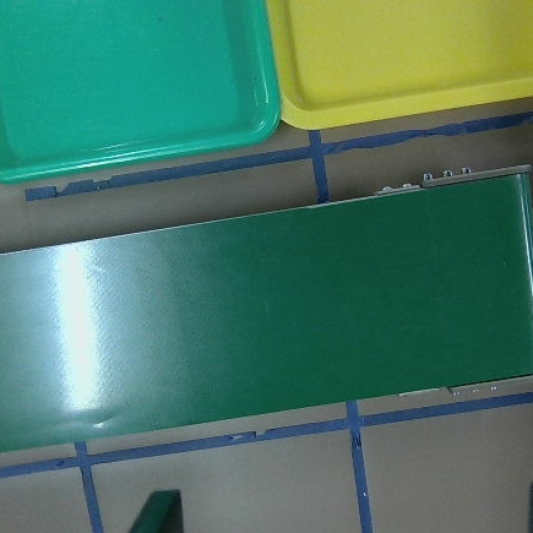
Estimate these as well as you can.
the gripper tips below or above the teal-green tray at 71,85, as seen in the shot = Below.
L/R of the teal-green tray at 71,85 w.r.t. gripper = Left.
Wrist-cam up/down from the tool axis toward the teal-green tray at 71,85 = Up.
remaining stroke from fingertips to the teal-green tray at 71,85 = 33.0 cm.
